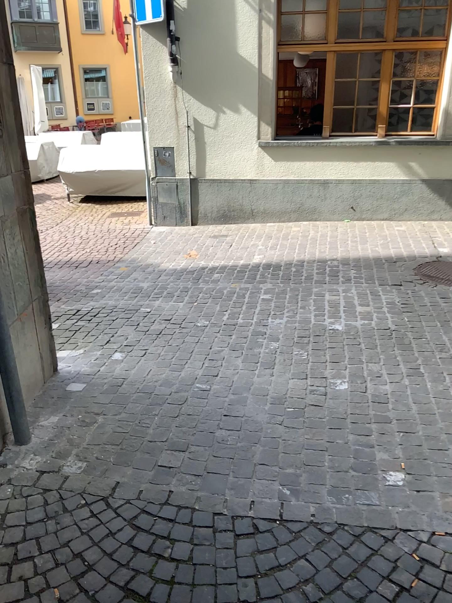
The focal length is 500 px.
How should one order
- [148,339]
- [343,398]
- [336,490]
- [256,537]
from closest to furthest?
1. [256,537]
2. [336,490]
3. [343,398]
4. [148,339]

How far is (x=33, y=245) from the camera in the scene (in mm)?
3018

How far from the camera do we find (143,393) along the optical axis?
9.66 feet

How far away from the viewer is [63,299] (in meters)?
4.70

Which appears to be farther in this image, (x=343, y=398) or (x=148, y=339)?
(x=148, y=339)

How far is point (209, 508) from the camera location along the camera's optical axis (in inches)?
81.2

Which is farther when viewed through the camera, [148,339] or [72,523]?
[148,339]

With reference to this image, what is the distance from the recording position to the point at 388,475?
7.28 ft

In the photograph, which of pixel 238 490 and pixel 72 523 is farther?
pixel 238 490

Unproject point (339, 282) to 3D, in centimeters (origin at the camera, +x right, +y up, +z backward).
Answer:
(108, 12, -476)

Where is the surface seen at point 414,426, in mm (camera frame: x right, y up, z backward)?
(962, -668, -2543)

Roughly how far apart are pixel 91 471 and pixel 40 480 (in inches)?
8.7

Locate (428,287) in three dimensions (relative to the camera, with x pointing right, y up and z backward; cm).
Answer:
(185, 7, -456)

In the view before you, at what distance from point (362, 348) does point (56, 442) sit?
2.06 metres

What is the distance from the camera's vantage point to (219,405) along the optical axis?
2.82m

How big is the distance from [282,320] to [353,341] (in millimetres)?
629

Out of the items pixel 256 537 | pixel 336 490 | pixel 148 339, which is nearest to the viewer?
pixel 256 537

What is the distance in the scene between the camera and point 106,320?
4.08 meters

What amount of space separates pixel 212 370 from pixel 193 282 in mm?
1811

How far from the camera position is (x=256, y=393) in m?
2.94

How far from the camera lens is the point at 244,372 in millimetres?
3188

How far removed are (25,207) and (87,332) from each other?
1277 mm

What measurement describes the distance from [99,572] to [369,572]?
0.96m
